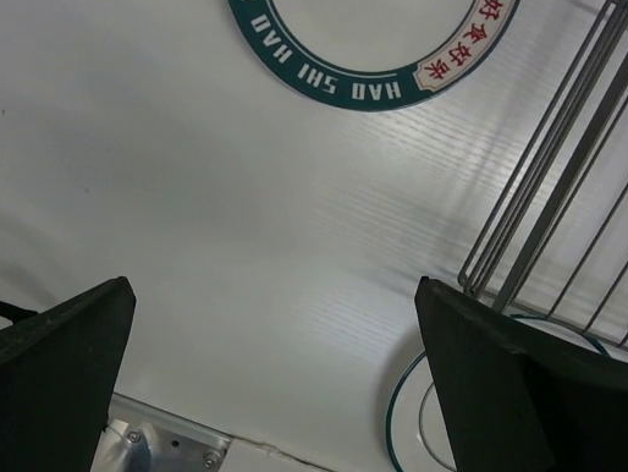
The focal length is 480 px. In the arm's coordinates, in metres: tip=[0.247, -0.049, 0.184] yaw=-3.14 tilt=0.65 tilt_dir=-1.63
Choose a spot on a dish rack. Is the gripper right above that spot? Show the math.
Dish rack: at (576, 248)
Spot straight below the gripper: (271, 195)
Gap right in the picture ≈ 0.216 m
Gap up in the picture ≈ -0.039 m
Picture right, in the arm's axes = (cos(yaw), sin(yaw)) = (cos(-3.14), sin(-3.14)) = (-1.000, -0.002)
Picture up, in the arm's axes = (-sin(yaw), cos(yaw)) = (0.002, -1.000)
Move = gap right × picture right + gap up × picture up = 0.216 × (-1.000, -0.002) + (-0.039) × (0.002, -1.000) = (-0.216, 0.039) m
Goal = tip + move = (0.247, -0.049) + (-0.216, 0.039) = (0.031, -0.010) m
Length of the move = √((-0.216)² + 0.039²) = 0.219 m
Lined up (within 0.02 m)? 0.219 ≥ 0.02, so no
